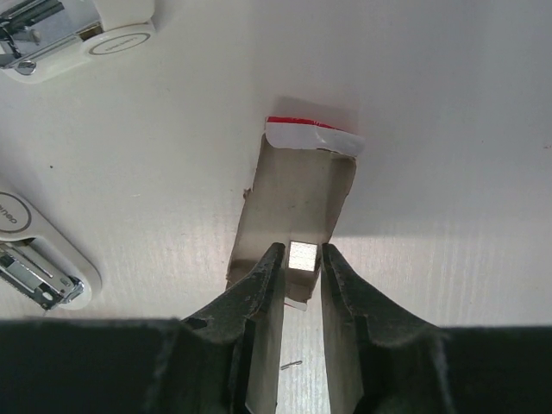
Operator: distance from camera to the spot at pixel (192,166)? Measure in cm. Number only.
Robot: 15.7
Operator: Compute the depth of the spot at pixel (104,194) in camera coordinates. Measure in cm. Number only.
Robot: 17.0
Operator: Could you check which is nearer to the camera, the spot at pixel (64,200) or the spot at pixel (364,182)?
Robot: spot at pixel (364,182)
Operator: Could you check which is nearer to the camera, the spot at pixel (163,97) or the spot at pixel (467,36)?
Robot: spot at pixel (467,36)
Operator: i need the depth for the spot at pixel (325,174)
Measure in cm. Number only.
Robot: 14.0
